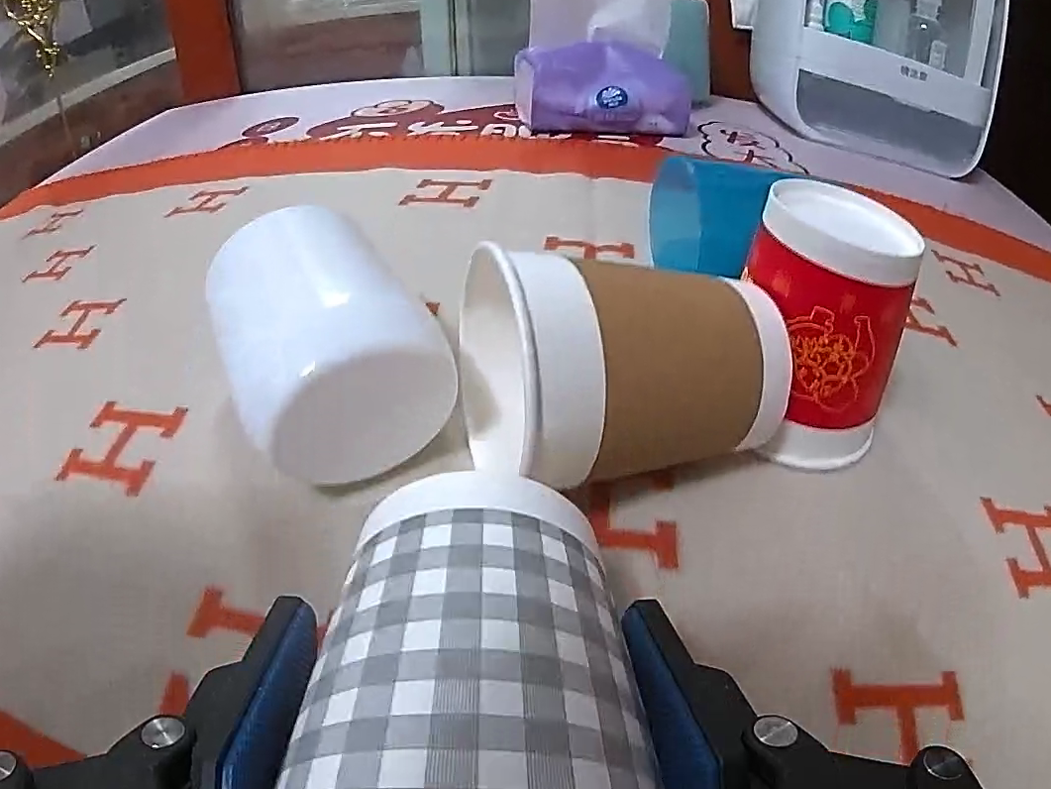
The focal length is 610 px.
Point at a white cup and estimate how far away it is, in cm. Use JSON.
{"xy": [338, 362], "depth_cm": 14.9}
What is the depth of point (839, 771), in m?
0.07
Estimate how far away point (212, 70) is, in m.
0.66
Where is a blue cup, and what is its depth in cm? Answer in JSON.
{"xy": [706, 205], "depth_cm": 20.0}
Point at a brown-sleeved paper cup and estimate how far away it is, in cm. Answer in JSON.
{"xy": [596, 371], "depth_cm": 13.3}
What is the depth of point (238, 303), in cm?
17.6
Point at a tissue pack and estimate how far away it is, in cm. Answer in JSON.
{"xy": [579, 84], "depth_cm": 40.6}
